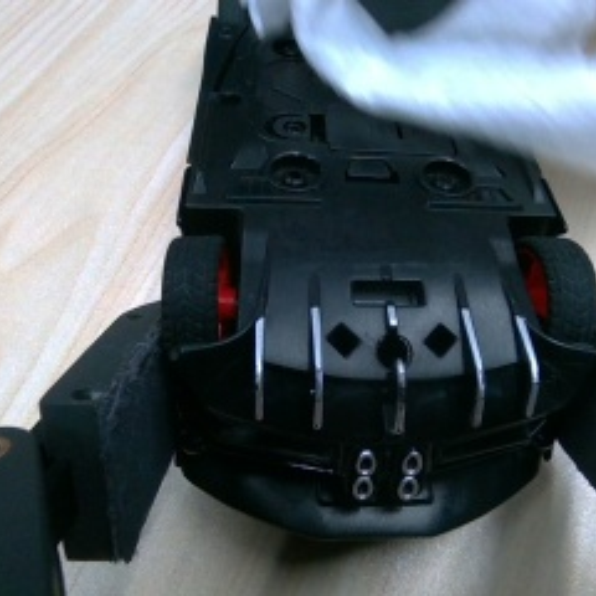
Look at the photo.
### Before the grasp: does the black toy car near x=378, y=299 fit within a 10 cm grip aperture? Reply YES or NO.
YES.

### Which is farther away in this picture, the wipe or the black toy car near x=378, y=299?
The wipe sits farther back.

